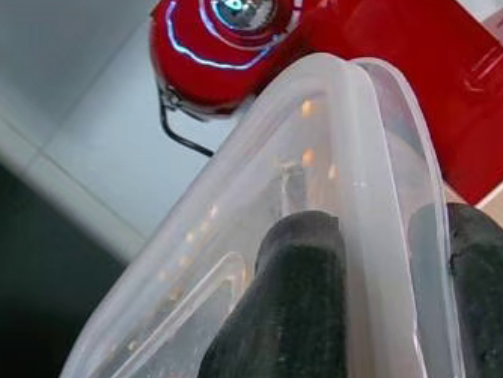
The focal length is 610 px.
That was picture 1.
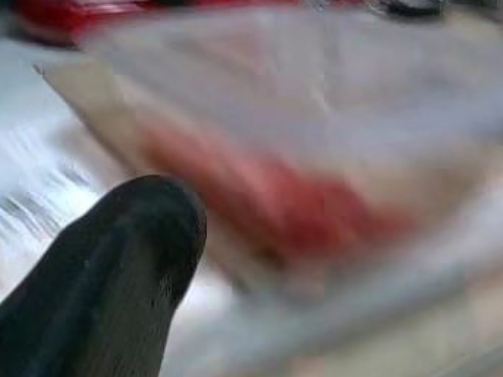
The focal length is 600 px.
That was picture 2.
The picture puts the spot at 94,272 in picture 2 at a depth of seven centimetres.
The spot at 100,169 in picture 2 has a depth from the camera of thirty-four centimetres.
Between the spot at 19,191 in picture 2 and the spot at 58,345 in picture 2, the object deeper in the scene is the spot at 19,191 in picture 2.
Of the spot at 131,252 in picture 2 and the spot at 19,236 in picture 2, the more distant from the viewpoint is the spot at 19,236 in picture 2.
